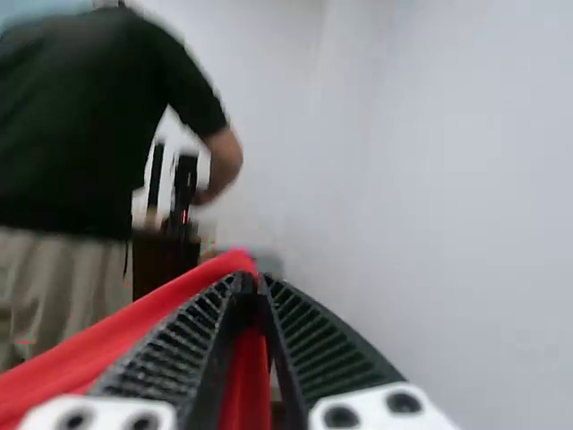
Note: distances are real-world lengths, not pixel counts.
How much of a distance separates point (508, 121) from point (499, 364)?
0.408 m

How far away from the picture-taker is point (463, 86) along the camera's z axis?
820 millimetres

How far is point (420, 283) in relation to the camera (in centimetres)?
87.0

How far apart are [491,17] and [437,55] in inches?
5.84

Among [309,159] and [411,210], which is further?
[309,159]

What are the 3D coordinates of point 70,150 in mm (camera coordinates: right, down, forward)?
(-316, -88, 612)

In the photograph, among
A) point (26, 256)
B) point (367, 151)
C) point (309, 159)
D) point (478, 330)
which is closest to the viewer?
point (26, 256)

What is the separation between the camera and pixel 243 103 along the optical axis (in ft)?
4.935

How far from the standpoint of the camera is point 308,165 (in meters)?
1.417

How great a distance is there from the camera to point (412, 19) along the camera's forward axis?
101.8 cm

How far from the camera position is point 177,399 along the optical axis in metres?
0.080

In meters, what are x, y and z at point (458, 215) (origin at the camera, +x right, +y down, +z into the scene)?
(0.344, 0.012, 0.789)

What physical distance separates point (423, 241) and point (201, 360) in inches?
33.47

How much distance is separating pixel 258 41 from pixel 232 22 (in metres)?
0.116

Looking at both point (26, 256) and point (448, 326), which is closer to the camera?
point (26, 256)

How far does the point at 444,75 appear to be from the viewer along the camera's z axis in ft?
2.883

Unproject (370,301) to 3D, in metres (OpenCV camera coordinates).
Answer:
(0.227, 0.234, 1.035)

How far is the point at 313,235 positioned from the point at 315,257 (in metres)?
0.075

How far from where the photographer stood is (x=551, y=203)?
61.1cm

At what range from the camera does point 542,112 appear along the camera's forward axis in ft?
2.113

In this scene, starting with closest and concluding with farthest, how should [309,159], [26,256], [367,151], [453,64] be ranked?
[26,256]
[453,64]
[367,151]
[309,159]

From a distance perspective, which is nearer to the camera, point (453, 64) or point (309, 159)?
point (453, 64)

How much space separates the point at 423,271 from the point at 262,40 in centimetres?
104.1
